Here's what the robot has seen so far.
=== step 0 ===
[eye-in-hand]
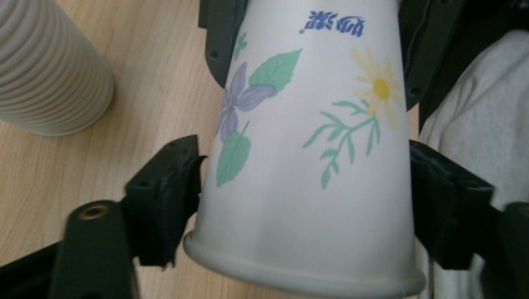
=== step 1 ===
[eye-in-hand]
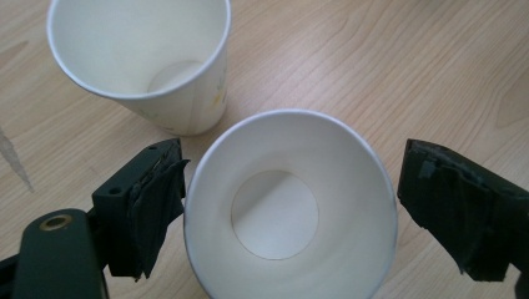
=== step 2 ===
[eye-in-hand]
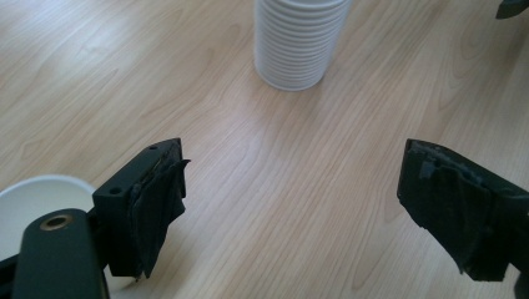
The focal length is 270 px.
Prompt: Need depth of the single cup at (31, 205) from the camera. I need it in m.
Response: roughly 0.147 m

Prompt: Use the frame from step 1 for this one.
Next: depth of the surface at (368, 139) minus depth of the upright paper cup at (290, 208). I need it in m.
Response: roughly 0.037 m

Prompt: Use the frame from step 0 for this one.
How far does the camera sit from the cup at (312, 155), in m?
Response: roughly 0.054 m

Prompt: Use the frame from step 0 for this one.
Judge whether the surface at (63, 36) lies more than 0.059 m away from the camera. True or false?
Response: true

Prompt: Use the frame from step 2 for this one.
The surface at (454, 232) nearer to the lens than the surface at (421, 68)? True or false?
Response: true

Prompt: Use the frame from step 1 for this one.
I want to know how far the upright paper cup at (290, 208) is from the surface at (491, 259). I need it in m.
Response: roughly 0.085 m

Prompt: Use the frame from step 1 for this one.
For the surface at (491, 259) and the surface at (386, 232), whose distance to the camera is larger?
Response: the surface at (386, 232)

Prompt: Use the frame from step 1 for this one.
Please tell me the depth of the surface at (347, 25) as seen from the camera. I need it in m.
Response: roughly 0.200 m

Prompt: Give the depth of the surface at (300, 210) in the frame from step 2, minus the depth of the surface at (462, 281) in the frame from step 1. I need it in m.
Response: 0.058 m

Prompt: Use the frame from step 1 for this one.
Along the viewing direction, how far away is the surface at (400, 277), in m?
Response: roughly 0.157 m

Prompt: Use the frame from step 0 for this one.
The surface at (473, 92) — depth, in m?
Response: roughly 0.213 m

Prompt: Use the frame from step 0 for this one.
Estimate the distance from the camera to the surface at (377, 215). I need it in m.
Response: roughly 0.056 m

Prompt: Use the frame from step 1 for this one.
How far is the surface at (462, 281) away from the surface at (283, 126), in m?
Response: roughly 0.148 m

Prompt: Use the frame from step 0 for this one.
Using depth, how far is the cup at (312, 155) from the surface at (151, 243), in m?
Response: roughly 0.047 m

